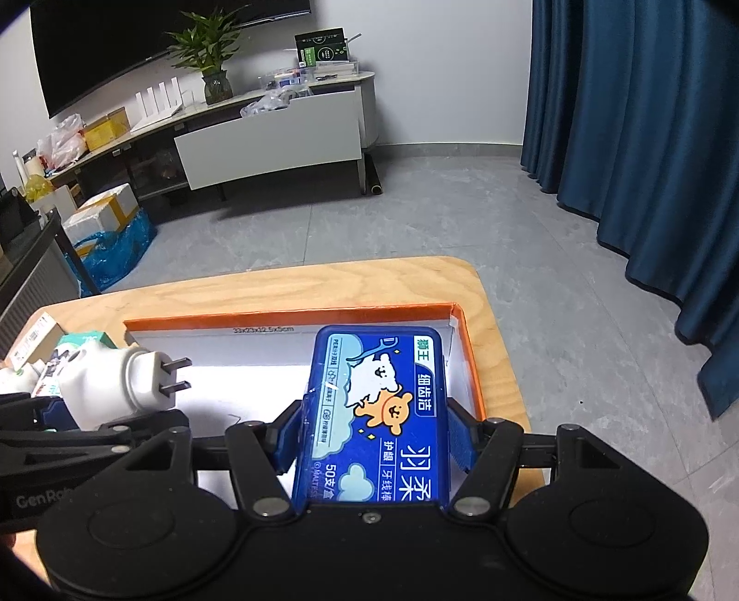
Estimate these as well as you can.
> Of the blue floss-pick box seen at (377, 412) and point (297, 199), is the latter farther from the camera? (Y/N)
Y
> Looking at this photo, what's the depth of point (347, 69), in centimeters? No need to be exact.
Roughly 97 cm.
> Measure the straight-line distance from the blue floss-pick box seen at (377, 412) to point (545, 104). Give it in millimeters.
I'd say 1437 mm.
